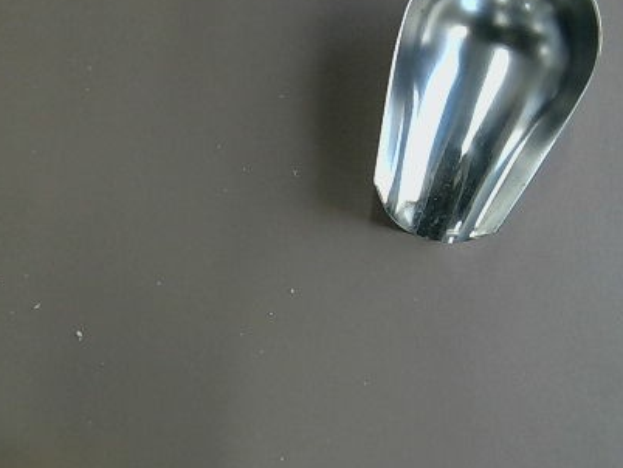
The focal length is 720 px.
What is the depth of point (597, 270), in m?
0.379
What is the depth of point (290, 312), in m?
0.377
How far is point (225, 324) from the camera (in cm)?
37.6
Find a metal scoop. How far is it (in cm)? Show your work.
Position in the image: (501, 34)
Endpoints: (397, 45), (581, 91)
Apparent size = √((581 - 397)² + (91 - 45)²) = 190 px
Actual size ≈ 9.4 cm
Depth = focal length · actual size / apparent size = 720 · 9.4 / 190 = 35.6 cm
